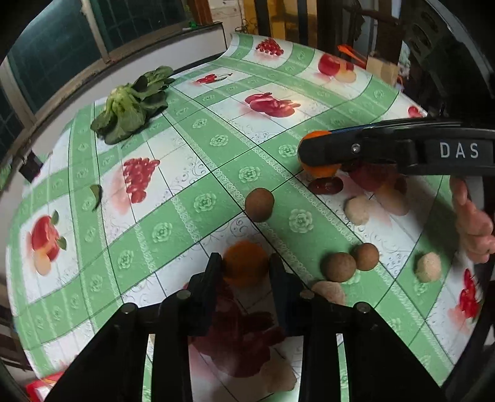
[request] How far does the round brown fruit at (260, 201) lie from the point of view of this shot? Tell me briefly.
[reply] Maybe 13.9 centimetres.
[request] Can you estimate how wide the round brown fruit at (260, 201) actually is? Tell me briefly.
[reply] roughly 2.1 centimetres
